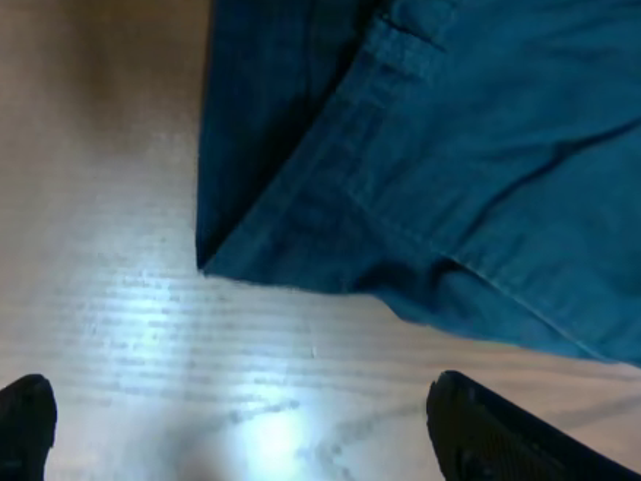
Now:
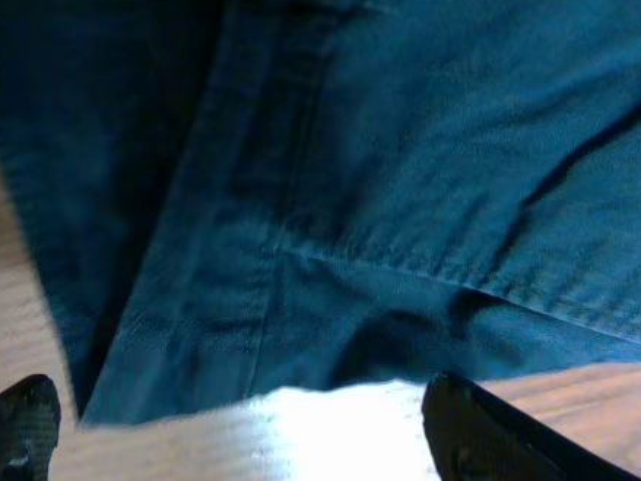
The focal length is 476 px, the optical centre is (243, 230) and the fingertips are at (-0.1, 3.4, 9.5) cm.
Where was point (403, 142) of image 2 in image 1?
[423, 155]
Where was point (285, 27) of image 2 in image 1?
[379, 73]
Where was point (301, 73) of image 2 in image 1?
[380, 100]
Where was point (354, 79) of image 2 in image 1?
[404, 113]
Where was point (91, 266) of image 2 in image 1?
[228, 185]
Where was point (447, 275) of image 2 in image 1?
[433, 241]
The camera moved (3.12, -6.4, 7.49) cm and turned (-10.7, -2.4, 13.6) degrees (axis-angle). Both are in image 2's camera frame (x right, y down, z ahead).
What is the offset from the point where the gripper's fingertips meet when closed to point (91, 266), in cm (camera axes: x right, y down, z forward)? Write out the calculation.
Same point in image 1: (228, 185)
Lens distortion: small
With the camera's turn undone = (228, 185) rotated by (10.7, 2.4, -13.6) degrees = (226, 96)
Disparity in y = 96 - 266 = -170 px
Pixels from centre = 96 - 230 = -134 px
Depth = (focal length × move down - pixels from centre × move ahead) / disparity = (476 × (-6.4) - (-134) × 7.49) / (-170) = (-3046.4 - (-1003.66)) / (-170) = -2042.74 / (-170) = 12.0 cm
Right of the camera = (x - centre x) × depth / focal length = (91 - 243) × 12.0 / 476 = -3.8 cm
Down from the camera = (y - centre y) × depth / focal length = (266 - 230) × 12.0 / 476 = 0.9 cm
From the fingertips = (right, down, depth) - fingertips = (-3.8, 0.9, 12.0) - (-0.1, 3.4, 9.5) = (-3.7, -2.5, 2.5) cm
Between the fingers? no
